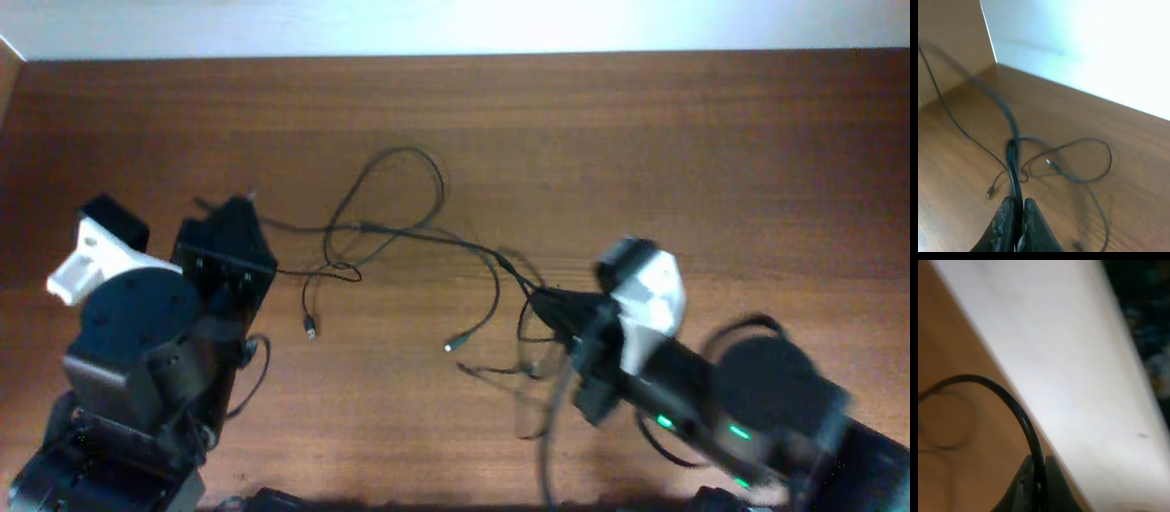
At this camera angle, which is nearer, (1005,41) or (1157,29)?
(1157,29)

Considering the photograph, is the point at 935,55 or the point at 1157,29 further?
the point at 935,55

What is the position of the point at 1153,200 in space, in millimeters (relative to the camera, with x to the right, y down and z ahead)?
(235, 162, 515)

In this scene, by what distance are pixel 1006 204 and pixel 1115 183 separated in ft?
1.695

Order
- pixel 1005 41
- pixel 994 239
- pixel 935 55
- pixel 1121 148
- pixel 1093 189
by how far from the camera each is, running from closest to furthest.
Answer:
pixel 994 239 < pixel 1093 189 < pixel 1121 148 < pixel 935 55 < pixel 1005 41

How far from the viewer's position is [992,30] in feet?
3.216

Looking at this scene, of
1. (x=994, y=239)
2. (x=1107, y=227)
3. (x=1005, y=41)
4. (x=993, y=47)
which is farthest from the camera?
(x=993, y=47)

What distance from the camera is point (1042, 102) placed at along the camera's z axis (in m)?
0.818

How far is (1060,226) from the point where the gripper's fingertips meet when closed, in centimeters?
43.3

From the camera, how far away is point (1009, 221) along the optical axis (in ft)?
0.232

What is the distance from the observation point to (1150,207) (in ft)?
1.652

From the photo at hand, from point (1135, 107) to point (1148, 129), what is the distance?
0.099 m

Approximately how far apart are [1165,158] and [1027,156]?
1.155 feet

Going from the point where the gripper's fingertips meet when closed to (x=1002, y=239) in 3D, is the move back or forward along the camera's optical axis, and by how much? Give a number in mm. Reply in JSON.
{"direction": "back", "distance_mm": 35}

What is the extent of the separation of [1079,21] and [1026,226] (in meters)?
0.722

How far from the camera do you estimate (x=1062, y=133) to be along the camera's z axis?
0.690 metres

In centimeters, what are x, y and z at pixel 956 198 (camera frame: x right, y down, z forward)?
(-22.4, 18.5, 55.8)

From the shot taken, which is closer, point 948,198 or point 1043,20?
point 948,198

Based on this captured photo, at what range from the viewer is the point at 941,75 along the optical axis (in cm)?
90.9

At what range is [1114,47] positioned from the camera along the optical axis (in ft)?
2.200

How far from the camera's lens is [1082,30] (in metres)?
0.706

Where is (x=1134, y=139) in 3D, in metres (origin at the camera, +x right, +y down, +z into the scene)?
(0.245, 0.037, 0.647)

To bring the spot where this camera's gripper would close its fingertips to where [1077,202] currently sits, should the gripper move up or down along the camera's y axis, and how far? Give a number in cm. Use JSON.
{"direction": "down", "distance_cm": 13.8}

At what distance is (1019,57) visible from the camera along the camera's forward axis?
973 millimetres

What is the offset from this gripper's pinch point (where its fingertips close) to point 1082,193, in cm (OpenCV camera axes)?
(9.7, 12.3, 44.7)

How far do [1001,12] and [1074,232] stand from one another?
81.6cm

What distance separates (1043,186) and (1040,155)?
0.100m
